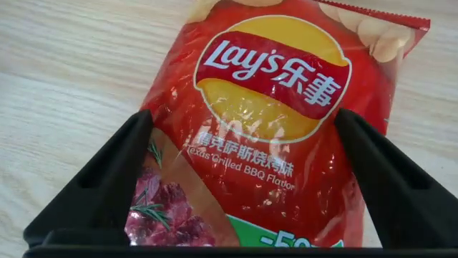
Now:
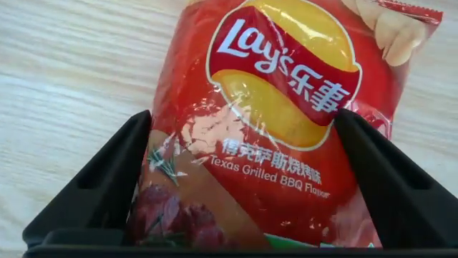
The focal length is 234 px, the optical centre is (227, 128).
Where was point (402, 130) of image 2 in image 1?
[401, 132]
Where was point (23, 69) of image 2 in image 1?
[54, 77]
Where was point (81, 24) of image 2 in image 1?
[105, 39]
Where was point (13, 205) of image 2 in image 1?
[37, 191]
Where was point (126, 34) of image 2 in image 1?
[141, 46]
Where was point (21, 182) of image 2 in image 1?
[45, 171]
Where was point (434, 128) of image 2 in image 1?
[434, 130]
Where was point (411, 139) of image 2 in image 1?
[410, 141]
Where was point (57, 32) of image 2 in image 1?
[84, 46]
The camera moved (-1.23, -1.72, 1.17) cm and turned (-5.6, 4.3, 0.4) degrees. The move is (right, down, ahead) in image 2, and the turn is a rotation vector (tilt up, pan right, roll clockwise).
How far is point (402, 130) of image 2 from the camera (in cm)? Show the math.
In image 1: (401, 132)
Lens distortion: small
Without the rotation = (401, 132) rotated by (5.6, -4.3, -0.4) degrees = (376, 108)
Shift in x = 376 - 402 = -26 px
Pixels from centre = 376 - 227 = 149 px
Depth = (focal length * move right - pixels from centre * move ahead) / shift = (234 * (-1.23) - 149 * 1.17) / (-26) = (-287.82 - 174.33) / (-26) = -462.15 / (-26) = 17.8 cm
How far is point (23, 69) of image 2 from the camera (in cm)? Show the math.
In image 1: (54, 77)
Lens distortion: small
Without the rotation = (54, 77) rotated by (5.6, -4.3, -0.4) degrees = (19, 50)
Shift in y = 50 - 69 = -19 px
Pixels from centre = 50 - 128 = -78 px
Depth = (focal length * move down - pixels from centre * move ahead) / shift = (234 * (-1.72) - (-78) * 1.17) / (-19) = (-402.48 - (-91.26)) / (-19) = -311.22 / (-19) = 16.4 cm
